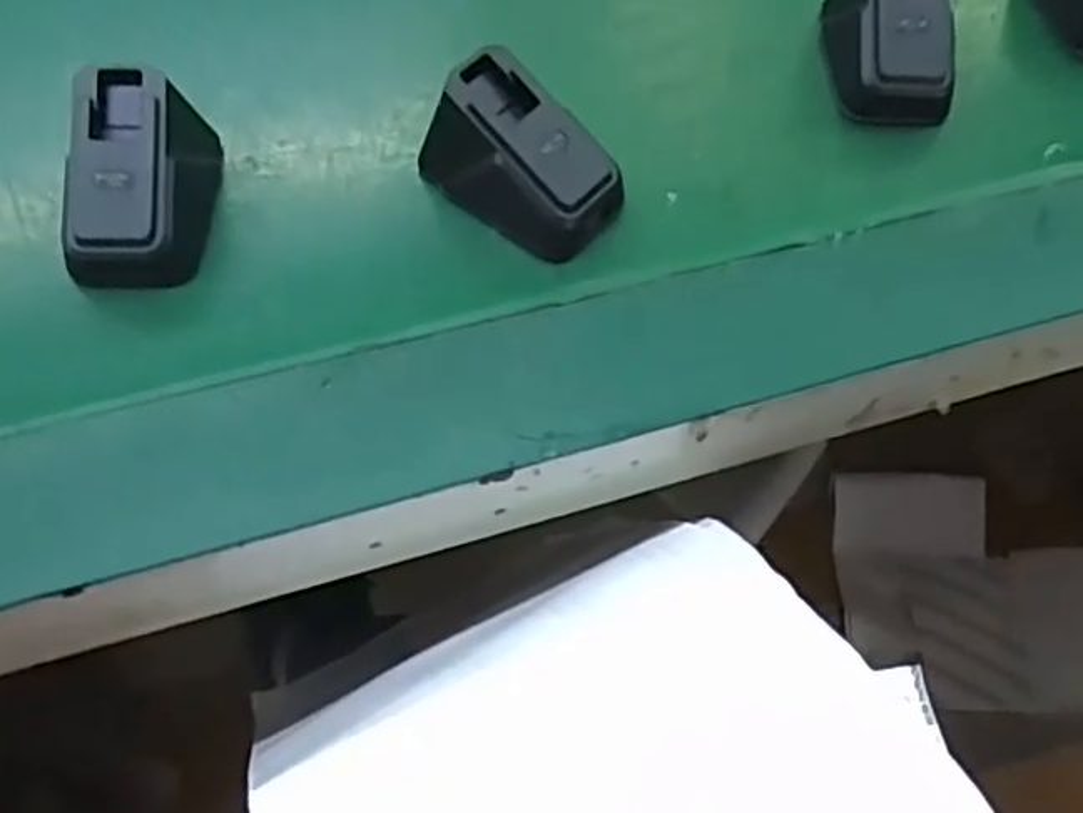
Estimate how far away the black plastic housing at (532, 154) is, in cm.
33.0
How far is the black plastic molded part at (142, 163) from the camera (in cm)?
32.1
